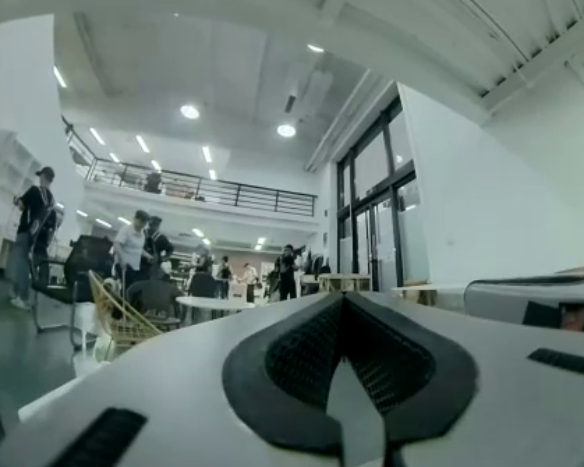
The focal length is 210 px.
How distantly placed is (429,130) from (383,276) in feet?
8.97

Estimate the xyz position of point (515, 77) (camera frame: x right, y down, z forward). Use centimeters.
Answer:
(202.9, -138.6, 89.1)

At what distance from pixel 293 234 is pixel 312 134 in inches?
123.49

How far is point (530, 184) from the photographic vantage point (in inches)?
41.39

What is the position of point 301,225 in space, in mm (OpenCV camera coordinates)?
(277, -238, 6212)

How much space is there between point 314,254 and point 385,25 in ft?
18.69

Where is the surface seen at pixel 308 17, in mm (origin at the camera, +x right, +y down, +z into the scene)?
(25, -1326, 892)

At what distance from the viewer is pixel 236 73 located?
4086 millimetres

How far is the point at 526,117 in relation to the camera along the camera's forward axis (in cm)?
95.4

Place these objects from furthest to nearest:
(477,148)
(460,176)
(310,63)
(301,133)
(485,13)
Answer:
(301,133)
(310,63)
(460,176)
(477,148)
(485,13)

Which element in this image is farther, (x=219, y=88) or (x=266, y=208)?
(x=266, y=208)

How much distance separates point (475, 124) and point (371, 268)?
3207 millimetres

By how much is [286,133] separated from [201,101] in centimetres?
255.7

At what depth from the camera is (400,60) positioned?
3.405 feet

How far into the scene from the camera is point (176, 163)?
19.139 feet

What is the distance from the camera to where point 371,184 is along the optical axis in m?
4.35

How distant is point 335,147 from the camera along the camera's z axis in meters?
5.40

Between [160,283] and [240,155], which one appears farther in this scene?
[240,155]

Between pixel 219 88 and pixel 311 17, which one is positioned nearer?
pixel 311 17

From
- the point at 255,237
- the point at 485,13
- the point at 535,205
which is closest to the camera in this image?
the point at 485,13

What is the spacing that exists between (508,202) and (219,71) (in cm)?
590.5

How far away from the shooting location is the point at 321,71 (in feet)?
11.99

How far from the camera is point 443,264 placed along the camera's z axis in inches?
82.26
